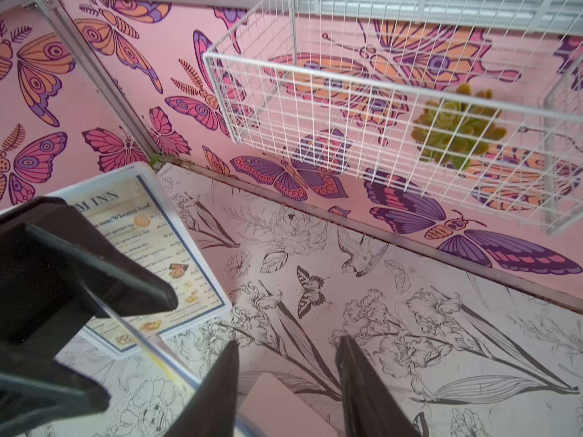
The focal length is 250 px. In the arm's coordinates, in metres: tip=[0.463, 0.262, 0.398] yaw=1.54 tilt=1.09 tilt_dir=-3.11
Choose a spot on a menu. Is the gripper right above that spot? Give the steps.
Menu: pixel (121, 201)
Where the gripper would land: (316, 391)
Gap right in the image ≈ -0.231 m
Gap up in the image ≈ 0.180 m
Image right, in the arm's axes = (cos(yaw), sin(yaw)) = (cos(1.54), sin(1.54)) = (0.031, 1.000)
Image up, in the arm's axes = (-sin(yaw), cos(yaw)) = (-1.000, 0.031)
Move = gap right · image right + gap up · image up = -0.231 · (0.031, 1.000) + 0.180 · (-1.000, 0.031) = (-0.187, -0.225) m
Goal = tip + move = (0.463, 0.262) + (-0.187, -0.225) = (0.276, 0.037) m
Distance to move = √((-0.187)² + (-0.225)²) = 0.293 m
Lined up (within 0.02 m)? 0.293 ≥ 0.02, so no
